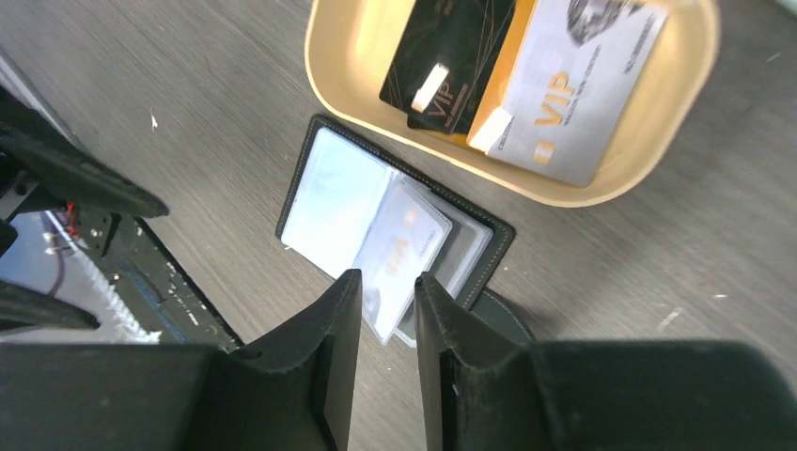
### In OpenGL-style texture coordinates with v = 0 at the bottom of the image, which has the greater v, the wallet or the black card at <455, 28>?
the black card

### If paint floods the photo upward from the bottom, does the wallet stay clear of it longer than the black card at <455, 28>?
no

